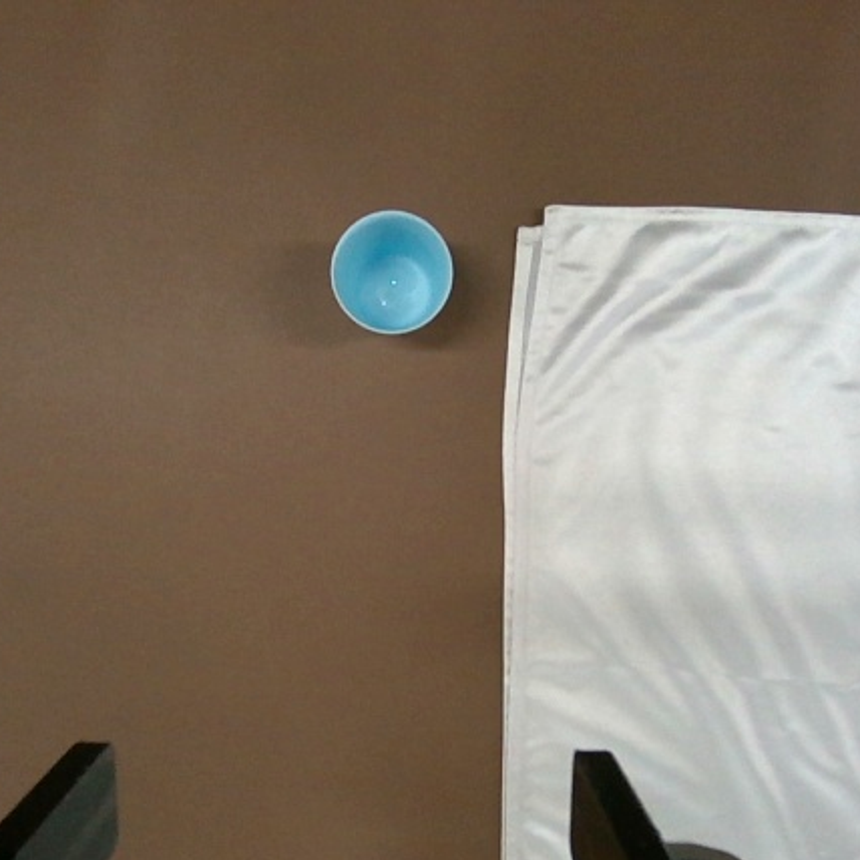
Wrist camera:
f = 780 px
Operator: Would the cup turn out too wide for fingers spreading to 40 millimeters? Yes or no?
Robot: Yes.
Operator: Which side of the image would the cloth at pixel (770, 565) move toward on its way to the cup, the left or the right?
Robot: left
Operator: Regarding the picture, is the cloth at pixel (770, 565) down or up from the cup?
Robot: down
